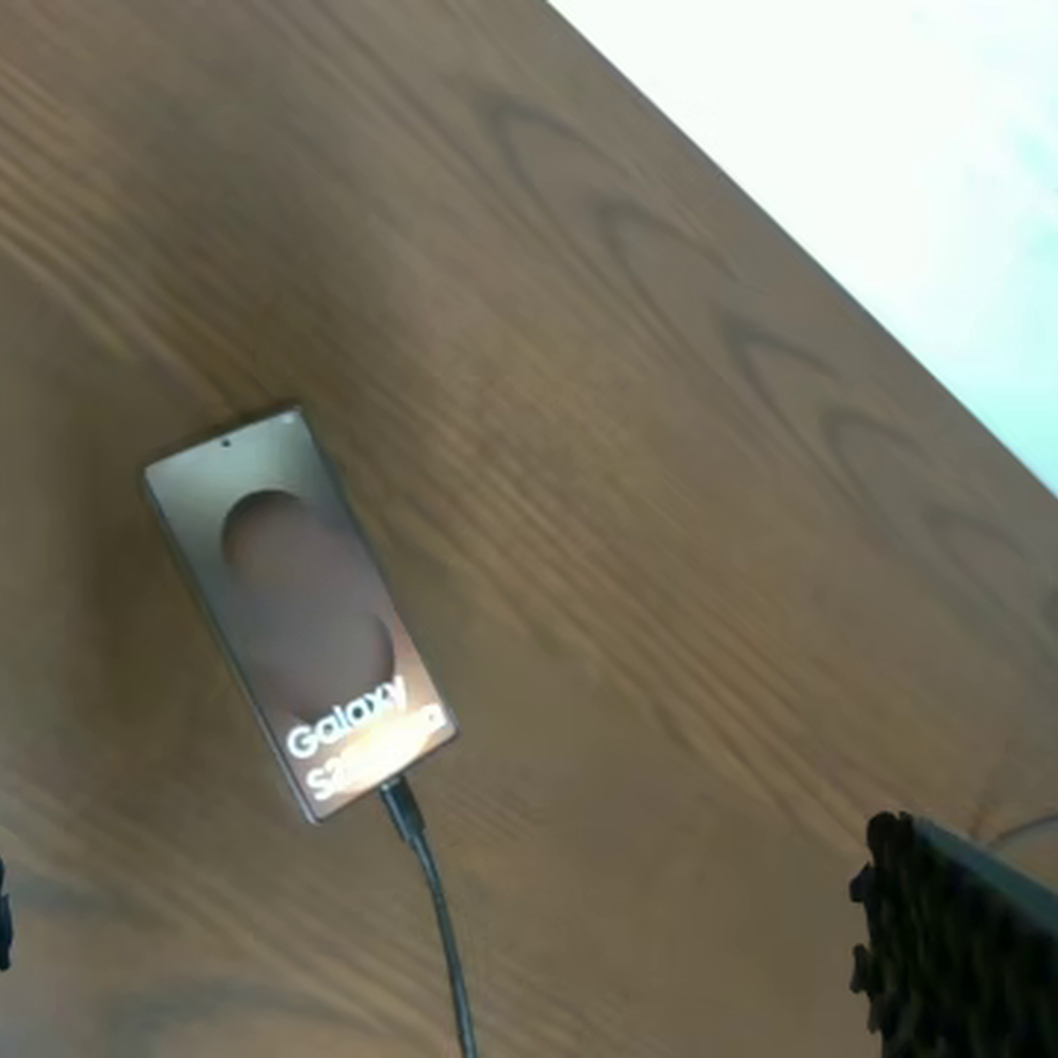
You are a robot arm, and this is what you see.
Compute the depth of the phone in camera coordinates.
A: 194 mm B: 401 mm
B: 401 mm
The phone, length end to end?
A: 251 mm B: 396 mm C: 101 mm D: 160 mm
D: 160 mm
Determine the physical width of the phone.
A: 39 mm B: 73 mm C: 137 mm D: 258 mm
B: 73 mm
